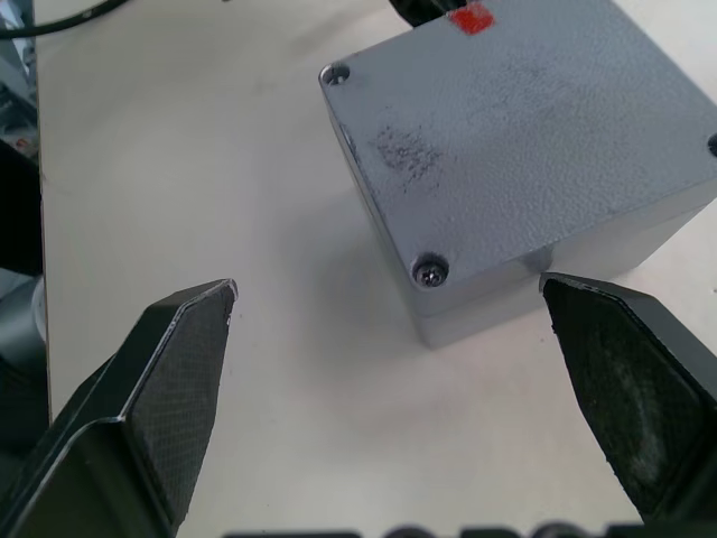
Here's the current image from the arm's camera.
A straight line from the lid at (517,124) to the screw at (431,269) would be 42 millimetres long.
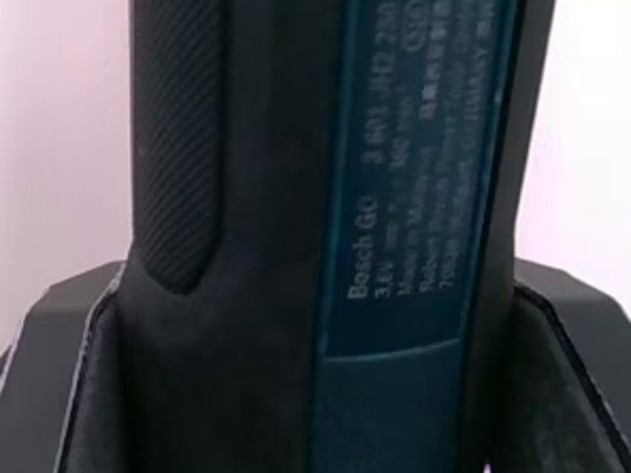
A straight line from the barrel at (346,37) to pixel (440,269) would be 20 millimetres long.
